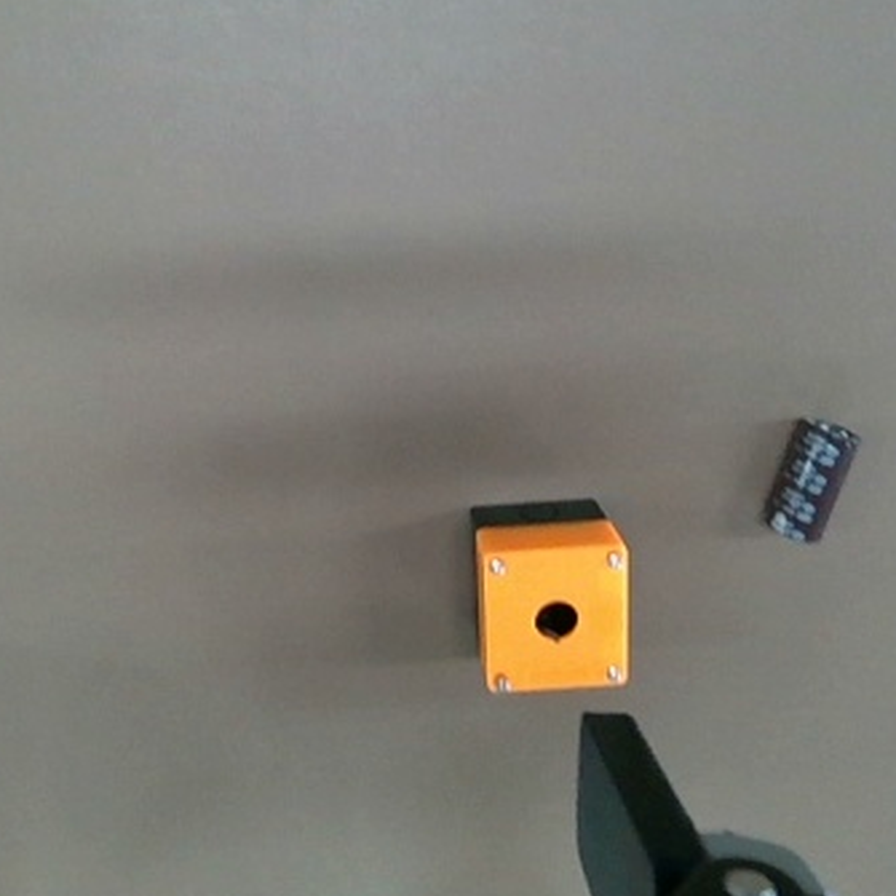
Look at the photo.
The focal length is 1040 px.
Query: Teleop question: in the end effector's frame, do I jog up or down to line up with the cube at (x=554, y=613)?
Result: down
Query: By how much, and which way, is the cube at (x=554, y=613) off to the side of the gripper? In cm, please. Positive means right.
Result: 11.8
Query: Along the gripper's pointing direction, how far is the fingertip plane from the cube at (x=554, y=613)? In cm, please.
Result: 36.0
